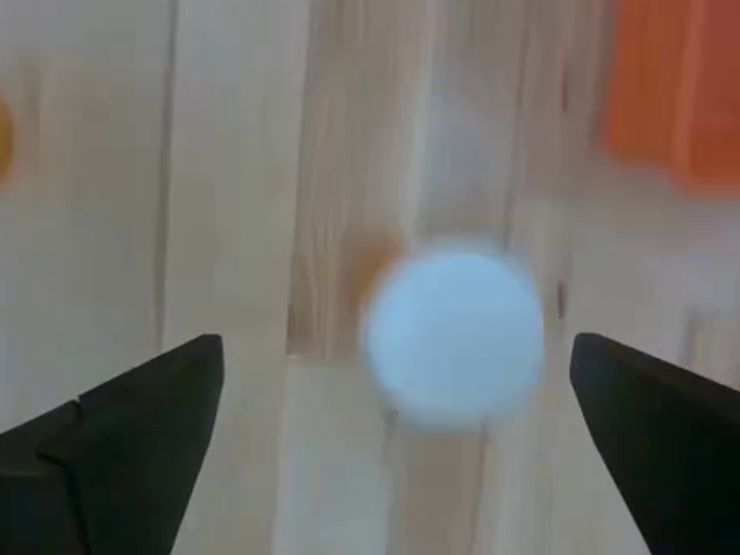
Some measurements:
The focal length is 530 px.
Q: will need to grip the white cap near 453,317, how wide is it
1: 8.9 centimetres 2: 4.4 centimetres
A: 2: 4.4 centimetres
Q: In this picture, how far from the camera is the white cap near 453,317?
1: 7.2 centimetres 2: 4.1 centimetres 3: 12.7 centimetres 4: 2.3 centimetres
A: 3: 12.7 centimetres
